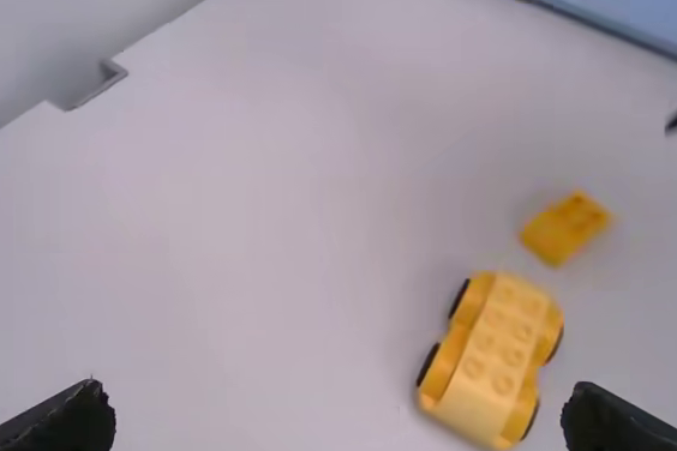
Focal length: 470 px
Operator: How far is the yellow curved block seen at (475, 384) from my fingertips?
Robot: 15.9 cm
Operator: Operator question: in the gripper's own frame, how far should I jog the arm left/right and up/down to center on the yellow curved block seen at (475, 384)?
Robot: right by 7.1 cm, then down by 9.5 cm
